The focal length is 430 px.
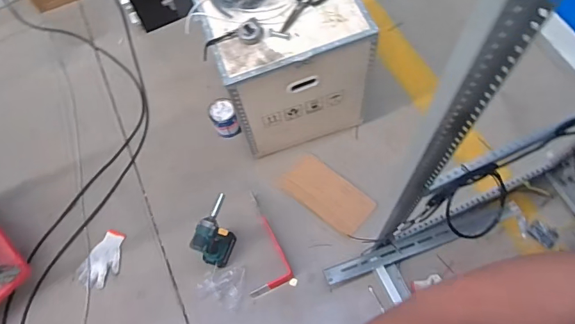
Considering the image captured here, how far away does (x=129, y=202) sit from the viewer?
1691mm

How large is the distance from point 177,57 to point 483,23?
5.601 feet

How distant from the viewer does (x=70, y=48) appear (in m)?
2.042

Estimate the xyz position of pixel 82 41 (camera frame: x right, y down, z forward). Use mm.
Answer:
(-983, -577, 2049)

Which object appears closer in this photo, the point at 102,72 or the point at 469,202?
the point at 469,202

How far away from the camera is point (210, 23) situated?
4.270ft

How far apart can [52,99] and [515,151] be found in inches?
73.55

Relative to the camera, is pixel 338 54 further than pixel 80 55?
No

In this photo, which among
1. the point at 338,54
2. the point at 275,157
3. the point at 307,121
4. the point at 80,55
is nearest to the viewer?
the point at 338,54

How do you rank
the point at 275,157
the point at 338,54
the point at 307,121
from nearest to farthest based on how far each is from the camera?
1. the point at 338,54
2. the point at 307,121
3. the point at 275,157

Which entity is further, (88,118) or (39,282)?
(88,118)

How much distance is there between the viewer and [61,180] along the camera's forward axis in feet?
5.698

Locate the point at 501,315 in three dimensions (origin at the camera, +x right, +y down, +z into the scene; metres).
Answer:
(0.168, 0.121, 0.336)

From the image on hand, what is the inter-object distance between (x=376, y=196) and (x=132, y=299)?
0.967m

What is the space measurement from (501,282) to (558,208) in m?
1.617

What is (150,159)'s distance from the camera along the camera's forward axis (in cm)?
177.7

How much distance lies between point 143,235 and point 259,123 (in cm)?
64.4

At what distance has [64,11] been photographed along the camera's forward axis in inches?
83.96

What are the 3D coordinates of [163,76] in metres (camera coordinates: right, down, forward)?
(-0.559, -0.386, 1.923)

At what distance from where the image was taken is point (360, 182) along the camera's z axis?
167.7 cm

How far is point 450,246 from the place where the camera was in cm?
156.4

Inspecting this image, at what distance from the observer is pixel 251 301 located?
5.021 ft

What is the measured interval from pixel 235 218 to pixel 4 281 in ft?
2.563
